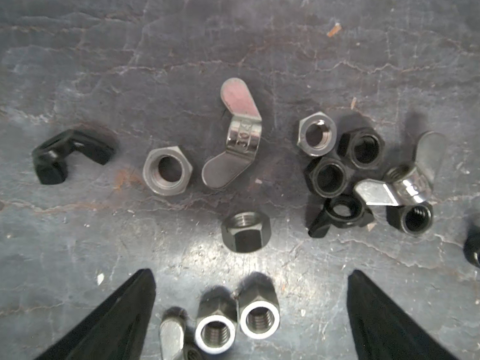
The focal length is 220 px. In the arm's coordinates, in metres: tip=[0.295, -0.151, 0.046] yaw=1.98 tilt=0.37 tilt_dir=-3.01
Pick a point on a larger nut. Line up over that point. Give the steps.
Larger nut: at (317, 135)
Going straight down, the gripper lands at: (240, 244)
Gap right in the picture: about 0.044 m
Gap up in the picture: about 0.061 m
Picture right, in the arm's axes = (cos(yaw), sin(yaw)) = (cos(1.98), sin(1.98)) = (-0.398, 0.917)
Picture up, in the arm's axes = (-sin(yaw), cos(yaw)) = (-0.917, -0.398)
Move = gap right * picture right + gap up * picture up = 0.044 * (-0.398, 0.917) + 0.061 * (-0.917, -0.398) = (-0.073, 0.016) m
Goal = tip + move = (0.295, -0.151) + (-0.073, 0.016) = (0.222, -0.135) m
Distance to move = sqrt((-0.073)^2 + 0.016^2) = 0.075 m
Already lined up (within 0.02 m)? 0.075 >= 0.02, so no
